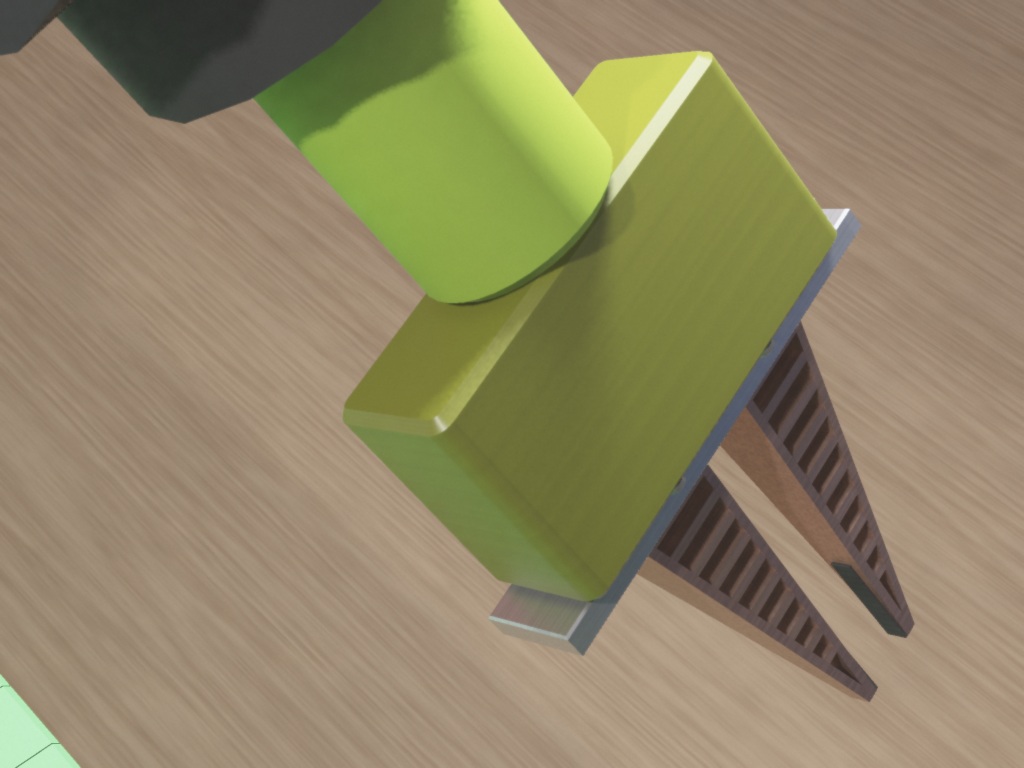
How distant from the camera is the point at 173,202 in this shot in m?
1.645

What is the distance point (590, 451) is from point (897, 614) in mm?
109

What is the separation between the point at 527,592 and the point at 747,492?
42.89 inches

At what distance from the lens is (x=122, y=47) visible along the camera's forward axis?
0.948 feet

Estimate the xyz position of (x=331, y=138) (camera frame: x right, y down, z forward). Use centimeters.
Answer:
(-3.0, -4.0, 31.0)

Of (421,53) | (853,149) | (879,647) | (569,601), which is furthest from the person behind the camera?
(853,149)

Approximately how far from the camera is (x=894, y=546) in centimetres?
139.8

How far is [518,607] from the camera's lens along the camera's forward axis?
35.6 centimetres

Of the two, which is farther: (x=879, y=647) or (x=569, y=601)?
(x=879, y=647)

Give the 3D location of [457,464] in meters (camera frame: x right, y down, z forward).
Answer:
(-0.009, 0.014, 0.321)

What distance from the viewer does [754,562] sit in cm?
37.6

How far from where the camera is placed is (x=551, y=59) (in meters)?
1.794

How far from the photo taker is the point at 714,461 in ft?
4.764

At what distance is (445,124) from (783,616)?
0.460ft

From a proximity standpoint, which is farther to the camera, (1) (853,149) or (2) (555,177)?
(1) (853,149)

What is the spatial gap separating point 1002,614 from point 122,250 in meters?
0.779

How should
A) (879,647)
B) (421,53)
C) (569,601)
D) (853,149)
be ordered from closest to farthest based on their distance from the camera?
(421,53) → (569,601) → (879,647) → (853,149)

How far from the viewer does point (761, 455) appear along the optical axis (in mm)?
382

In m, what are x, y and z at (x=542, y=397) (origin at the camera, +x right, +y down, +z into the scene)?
(0.005, 0.002, 0.328)

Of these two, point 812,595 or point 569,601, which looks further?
point 812,595

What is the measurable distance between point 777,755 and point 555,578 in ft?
3.192

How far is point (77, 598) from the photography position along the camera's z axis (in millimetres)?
1352

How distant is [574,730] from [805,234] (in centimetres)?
95.6
